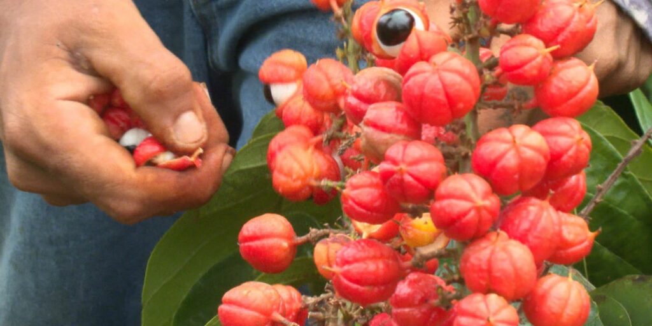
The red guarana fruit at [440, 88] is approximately 2.4 cm in width.
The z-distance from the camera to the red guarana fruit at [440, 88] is 35.5 cm.
